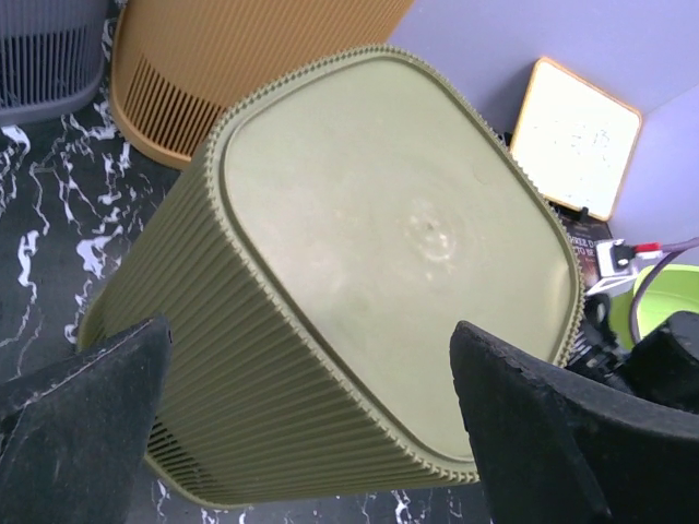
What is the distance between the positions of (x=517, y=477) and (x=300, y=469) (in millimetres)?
165

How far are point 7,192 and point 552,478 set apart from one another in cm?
48.0

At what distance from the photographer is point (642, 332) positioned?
0.697 meters

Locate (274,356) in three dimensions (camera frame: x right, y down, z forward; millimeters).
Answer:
(-31, 39, 196)

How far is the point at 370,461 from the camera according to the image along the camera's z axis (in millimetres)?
207

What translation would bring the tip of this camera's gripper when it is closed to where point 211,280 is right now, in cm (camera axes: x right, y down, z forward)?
(-4.4, -1.3, 4.6)

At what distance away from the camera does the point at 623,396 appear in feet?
0.305

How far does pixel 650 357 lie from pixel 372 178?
0.961 ft

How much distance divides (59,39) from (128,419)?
411 mm

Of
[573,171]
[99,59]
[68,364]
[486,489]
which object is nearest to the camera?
[68,364]

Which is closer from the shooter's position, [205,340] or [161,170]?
[205,340]

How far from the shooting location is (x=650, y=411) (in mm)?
85

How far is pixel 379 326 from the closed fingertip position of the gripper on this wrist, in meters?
0.060

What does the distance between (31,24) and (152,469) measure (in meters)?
0.378

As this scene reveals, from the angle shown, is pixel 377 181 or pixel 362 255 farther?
pixel 377 181

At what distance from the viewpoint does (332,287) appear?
0.643 feet

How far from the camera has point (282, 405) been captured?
21.3 centimetres

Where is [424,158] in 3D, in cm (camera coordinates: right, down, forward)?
(3.9, -5.5, 25.6)

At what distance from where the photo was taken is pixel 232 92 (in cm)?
42.8

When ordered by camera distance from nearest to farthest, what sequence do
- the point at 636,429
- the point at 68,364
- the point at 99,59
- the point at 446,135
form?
the point at 636,429
the point at 68,364
the point at 446,135
the point at 99,59

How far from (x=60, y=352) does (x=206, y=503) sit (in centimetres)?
18.0

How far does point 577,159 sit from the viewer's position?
88.1 cm

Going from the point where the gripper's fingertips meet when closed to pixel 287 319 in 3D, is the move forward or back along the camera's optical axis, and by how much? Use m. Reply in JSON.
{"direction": "forward", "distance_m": 0.031}

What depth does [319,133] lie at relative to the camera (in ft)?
0.726

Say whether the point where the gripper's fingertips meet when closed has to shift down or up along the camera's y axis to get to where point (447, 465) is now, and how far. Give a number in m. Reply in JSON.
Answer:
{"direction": "down", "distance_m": 0.064}

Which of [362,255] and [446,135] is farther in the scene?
[446,135]

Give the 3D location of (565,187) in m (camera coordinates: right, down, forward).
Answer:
(0.387, -0.135, 0.880)
